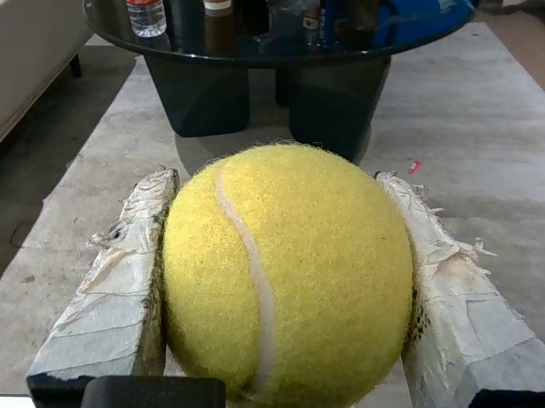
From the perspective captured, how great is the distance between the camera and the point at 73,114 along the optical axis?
1383 millimetres

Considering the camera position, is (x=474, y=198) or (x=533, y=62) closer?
(x=474, y=198)

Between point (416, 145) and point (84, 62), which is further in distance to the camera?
point (84, 62)

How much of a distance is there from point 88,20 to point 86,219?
475mm

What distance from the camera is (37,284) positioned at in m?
0.862

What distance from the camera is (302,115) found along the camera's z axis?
1.149 metres

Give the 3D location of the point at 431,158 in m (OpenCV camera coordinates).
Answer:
(0.450, -0.128, 1.189)

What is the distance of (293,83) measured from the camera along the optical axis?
111.4 centimetres

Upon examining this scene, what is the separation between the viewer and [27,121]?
134.4 cm

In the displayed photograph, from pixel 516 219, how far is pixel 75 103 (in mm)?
1439

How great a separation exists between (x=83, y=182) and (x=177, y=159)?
0.907 feet

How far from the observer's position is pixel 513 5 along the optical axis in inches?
78.17

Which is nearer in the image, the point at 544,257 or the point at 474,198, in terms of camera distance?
the point at 544,257

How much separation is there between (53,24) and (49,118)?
0.313 m

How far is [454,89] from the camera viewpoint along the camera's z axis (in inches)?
58.38

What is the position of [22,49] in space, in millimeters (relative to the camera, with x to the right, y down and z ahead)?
(-712, -441, 1091)

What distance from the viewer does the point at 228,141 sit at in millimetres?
1256
